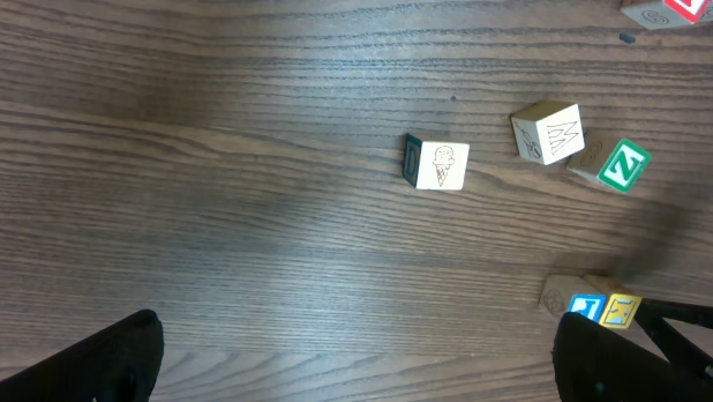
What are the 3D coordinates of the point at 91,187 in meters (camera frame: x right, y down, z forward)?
(-0.158, -0.008, 0.221)

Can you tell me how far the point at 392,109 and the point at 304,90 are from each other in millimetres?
57

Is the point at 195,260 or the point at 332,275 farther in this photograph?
the point at 332,275

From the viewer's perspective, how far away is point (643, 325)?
0.946ft

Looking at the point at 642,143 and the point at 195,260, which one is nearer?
the point at 195,260

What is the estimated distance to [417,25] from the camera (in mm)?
226

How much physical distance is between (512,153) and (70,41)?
10.86 inches

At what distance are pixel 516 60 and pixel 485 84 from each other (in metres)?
0.03

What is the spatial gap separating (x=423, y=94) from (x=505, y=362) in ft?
0.80

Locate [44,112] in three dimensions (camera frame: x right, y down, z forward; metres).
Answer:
(-0.173, -0.049, 0.203)

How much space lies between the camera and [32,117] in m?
0.20

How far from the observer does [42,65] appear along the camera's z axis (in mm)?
196

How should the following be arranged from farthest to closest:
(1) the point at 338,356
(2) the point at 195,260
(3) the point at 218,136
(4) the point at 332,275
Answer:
(1) the point at 338,356, (4) the point at 332,275, (2) the point at 195,260, (3) the point at 218,136

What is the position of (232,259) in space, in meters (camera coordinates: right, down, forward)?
(-0.084, 0.039, 0.252)

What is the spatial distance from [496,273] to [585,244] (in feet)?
0.26

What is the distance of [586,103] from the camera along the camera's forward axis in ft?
0.86

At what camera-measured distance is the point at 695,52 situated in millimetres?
266

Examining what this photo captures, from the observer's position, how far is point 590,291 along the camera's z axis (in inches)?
11.23

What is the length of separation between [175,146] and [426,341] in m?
0.24

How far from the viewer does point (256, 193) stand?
240 millimetres

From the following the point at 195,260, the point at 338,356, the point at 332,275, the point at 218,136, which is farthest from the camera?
the point at 338,356

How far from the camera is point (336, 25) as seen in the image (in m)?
0.22

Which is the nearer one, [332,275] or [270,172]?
[270,172]
